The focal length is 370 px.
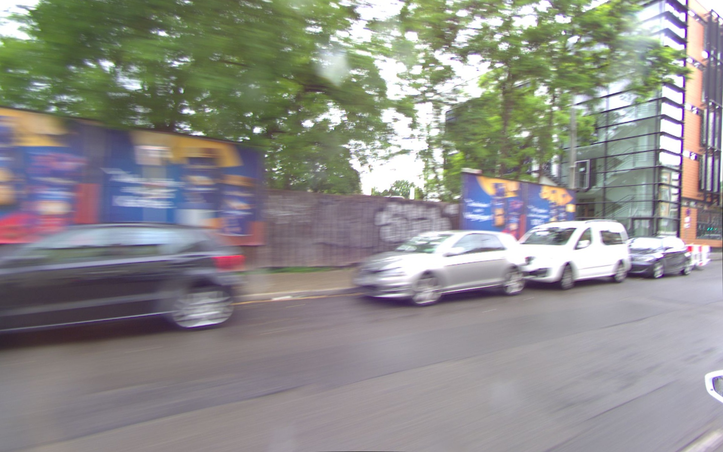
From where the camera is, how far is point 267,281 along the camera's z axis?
8.35 metres

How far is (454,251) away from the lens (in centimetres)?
762

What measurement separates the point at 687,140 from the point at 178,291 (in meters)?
34.2

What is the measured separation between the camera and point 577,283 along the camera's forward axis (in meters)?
9.74

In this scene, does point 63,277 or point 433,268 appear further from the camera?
point 433,268

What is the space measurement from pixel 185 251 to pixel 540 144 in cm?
1451

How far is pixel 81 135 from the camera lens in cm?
791

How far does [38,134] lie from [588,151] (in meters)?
33.8

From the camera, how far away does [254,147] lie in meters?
9.27

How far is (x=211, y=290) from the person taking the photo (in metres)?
5.19

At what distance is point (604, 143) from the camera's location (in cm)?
2806

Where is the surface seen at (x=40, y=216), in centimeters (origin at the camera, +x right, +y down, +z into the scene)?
(-662, -23, 758)

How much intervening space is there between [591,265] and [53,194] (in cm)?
1308

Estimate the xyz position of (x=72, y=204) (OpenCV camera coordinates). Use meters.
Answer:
(-6.19, -0.50, 7.85)

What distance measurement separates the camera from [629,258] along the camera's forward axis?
40.1 feet

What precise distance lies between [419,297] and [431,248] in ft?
3.59

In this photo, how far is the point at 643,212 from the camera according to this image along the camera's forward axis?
80.3ft

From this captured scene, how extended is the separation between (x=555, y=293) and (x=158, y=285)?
327 inches

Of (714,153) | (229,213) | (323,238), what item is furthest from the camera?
(714,153)

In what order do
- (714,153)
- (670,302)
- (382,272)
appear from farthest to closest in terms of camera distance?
(714,153), (670,302), (382,272)

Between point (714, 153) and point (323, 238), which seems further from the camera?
point (714, 153)

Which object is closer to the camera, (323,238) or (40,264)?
(40,264)

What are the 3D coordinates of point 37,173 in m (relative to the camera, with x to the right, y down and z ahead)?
(-6.64, -1.07, 7.54)
